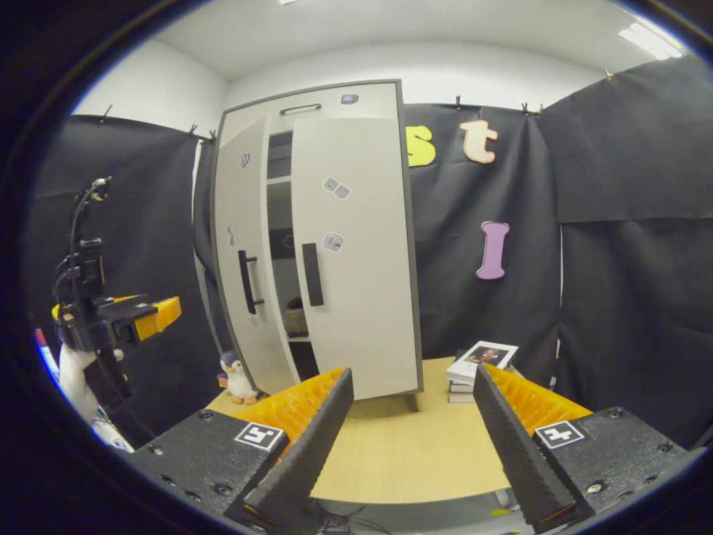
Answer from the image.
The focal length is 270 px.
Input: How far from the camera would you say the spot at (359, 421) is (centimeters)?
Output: 68.0 centimeters
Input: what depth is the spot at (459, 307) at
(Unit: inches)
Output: 44.5 inches
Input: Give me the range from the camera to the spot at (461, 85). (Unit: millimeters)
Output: 984 millimeters
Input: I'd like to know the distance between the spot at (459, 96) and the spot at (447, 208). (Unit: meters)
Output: 0.732 meters
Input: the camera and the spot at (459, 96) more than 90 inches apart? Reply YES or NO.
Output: NO
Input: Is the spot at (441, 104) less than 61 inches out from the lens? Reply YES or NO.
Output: YES
